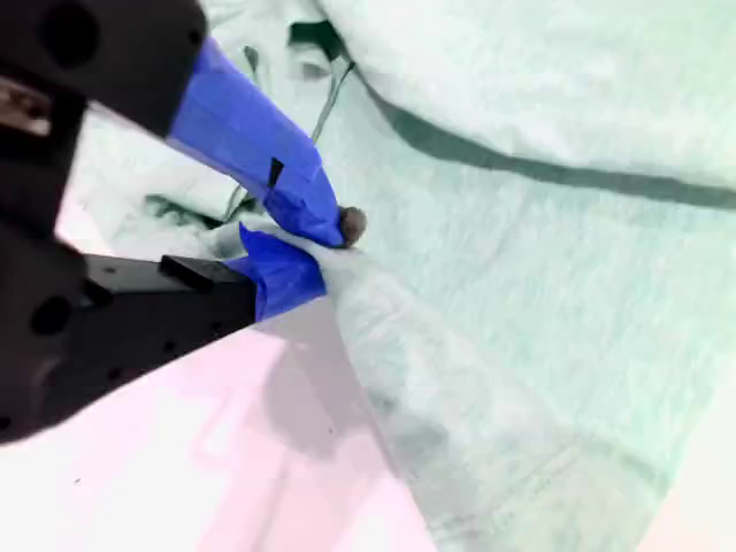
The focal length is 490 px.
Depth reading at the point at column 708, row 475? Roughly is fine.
The depth is 126 millimeters.
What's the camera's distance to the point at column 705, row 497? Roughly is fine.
Maybe 126 millimeters.
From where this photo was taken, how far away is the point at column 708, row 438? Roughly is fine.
124 millimeters.
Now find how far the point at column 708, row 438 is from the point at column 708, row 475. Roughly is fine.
About 11 millimeters.
